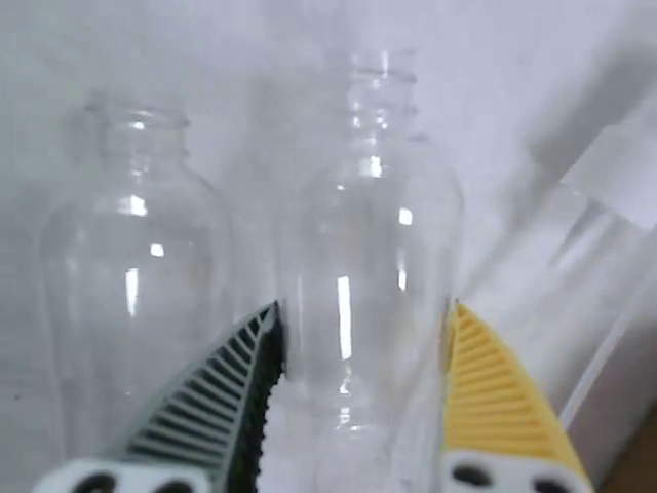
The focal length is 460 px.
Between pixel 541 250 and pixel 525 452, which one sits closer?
pixel 525 452

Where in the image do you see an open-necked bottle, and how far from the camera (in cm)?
(363, 204), 13.8 cm

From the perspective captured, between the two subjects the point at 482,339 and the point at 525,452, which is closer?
the point at 525,452

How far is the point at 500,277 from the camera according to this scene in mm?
137

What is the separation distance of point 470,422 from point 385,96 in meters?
0.081

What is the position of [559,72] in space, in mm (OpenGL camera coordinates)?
(60, 45, -120)

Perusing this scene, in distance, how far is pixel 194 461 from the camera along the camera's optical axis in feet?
0.301

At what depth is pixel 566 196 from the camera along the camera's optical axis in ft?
0.427

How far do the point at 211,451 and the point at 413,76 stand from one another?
0.327 ft

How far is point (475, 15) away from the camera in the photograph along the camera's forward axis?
0.116 meters

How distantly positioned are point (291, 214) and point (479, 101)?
0.059m

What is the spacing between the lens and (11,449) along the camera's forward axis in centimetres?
14.6

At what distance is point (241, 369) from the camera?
119mm

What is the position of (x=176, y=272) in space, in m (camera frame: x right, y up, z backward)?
(-0.046, -0.008, -0.140)

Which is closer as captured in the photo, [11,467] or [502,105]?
[502,105]

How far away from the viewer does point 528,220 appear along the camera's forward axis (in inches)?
5.19

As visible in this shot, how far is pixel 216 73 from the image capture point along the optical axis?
116 millimetres
